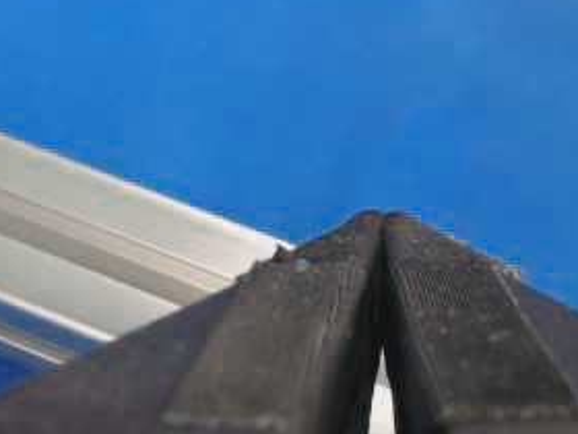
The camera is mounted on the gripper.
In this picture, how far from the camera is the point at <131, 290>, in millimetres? 215 mm
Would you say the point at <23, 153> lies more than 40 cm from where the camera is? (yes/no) no
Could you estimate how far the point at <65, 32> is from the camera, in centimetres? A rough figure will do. 28 cm
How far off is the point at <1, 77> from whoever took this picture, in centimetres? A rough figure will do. 28 cm
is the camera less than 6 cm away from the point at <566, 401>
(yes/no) no
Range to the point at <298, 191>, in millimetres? 258 mm
